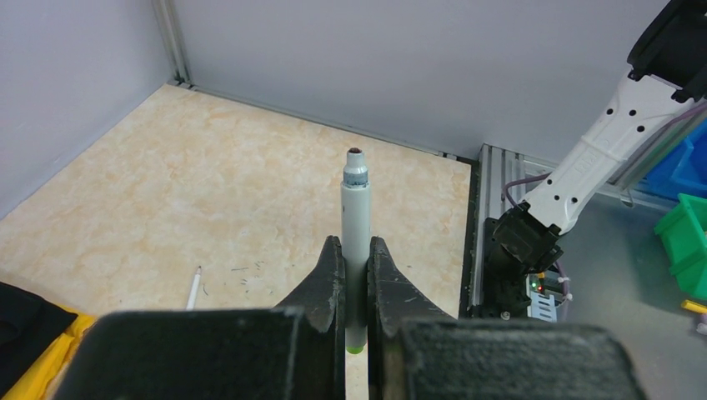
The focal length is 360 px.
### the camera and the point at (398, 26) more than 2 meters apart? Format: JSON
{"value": false}

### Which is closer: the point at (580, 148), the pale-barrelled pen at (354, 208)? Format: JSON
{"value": "pale-barrelled pen at (354, 208)"}

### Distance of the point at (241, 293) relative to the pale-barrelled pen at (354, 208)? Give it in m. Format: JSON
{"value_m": 0.459}

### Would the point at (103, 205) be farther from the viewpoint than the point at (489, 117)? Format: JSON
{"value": false}

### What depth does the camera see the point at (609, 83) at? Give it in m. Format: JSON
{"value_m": 0.633}

